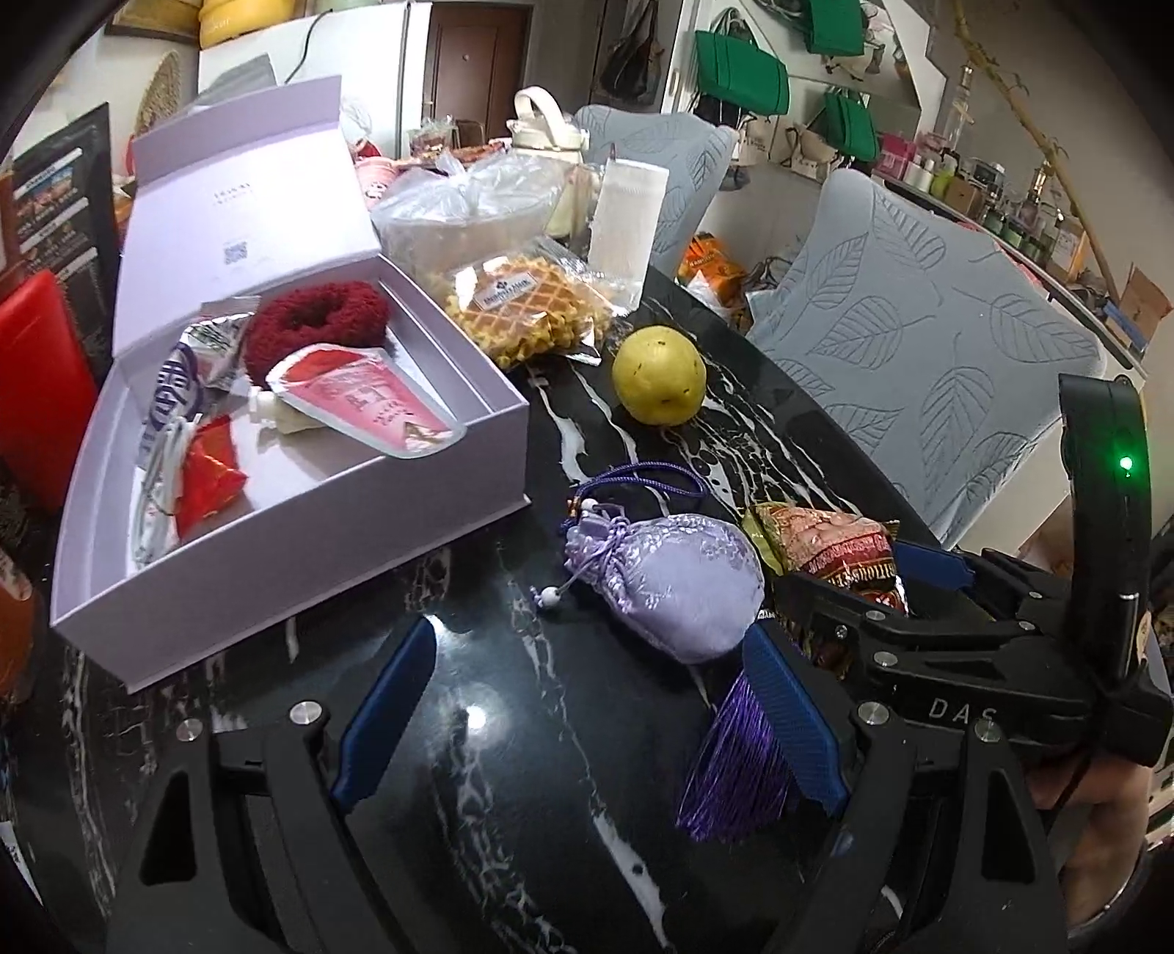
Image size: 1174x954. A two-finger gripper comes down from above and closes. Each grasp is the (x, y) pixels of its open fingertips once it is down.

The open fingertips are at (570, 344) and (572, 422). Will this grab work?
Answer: No

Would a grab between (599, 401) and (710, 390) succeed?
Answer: Yes

